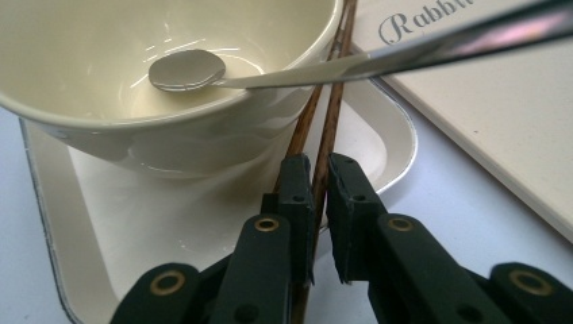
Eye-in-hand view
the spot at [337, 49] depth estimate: 17.8 cm
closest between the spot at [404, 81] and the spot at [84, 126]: the spot at [84, 126]
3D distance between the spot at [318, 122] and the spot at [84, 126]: 10.5 cm
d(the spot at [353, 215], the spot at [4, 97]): 9.2 cm
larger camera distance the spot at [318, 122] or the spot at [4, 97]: the spot at [318, 122]
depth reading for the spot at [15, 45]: 10.0 cm
